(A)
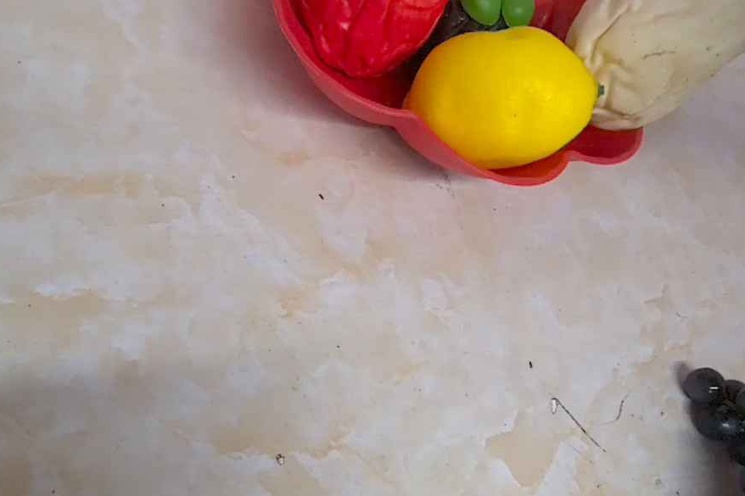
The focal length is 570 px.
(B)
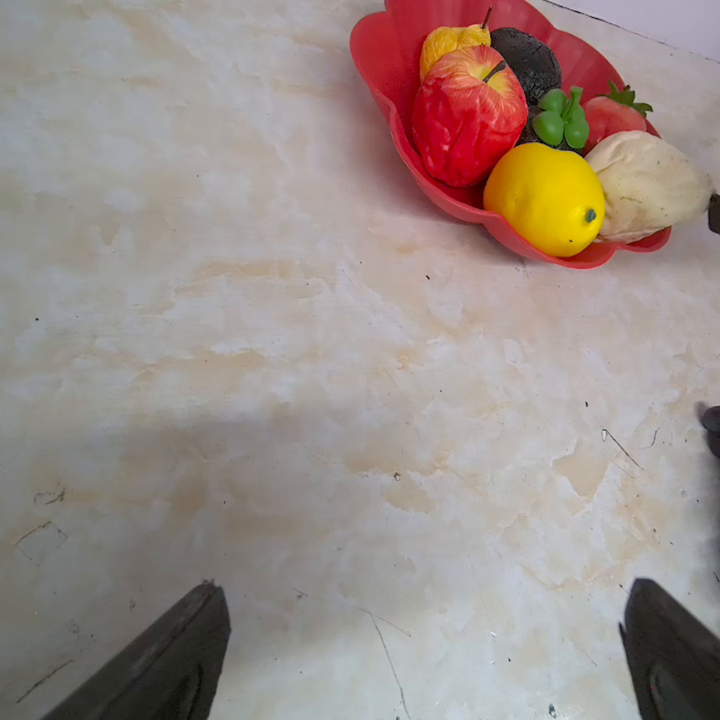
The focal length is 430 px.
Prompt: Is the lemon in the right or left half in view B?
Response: right

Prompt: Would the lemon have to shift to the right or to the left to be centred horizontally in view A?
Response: left

